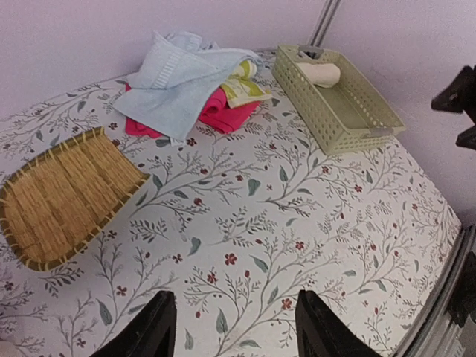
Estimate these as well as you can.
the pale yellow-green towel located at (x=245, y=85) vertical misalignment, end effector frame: 0.041m up
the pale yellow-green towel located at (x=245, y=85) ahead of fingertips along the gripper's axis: 0.431m
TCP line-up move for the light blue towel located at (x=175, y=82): 0.103m to the left; 0.057m up
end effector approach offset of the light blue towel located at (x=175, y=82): 0.363m
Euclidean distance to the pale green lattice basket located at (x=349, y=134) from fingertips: 0.393m
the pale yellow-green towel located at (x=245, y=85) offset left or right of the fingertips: 0.017m to the right
